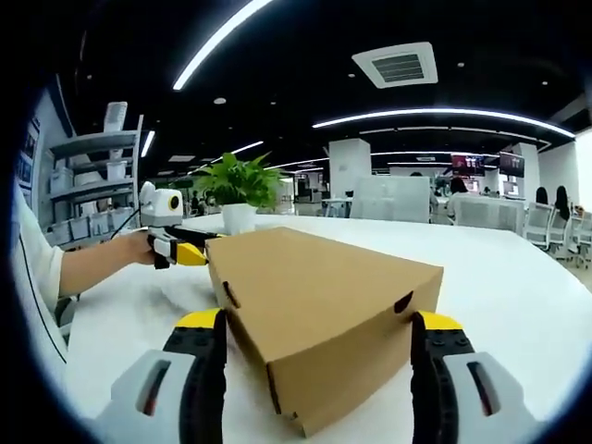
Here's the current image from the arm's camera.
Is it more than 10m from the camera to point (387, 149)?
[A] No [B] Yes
A
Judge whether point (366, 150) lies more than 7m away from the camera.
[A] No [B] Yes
A
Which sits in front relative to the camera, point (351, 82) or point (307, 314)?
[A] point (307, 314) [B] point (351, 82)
A
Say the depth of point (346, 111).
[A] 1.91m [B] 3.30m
B
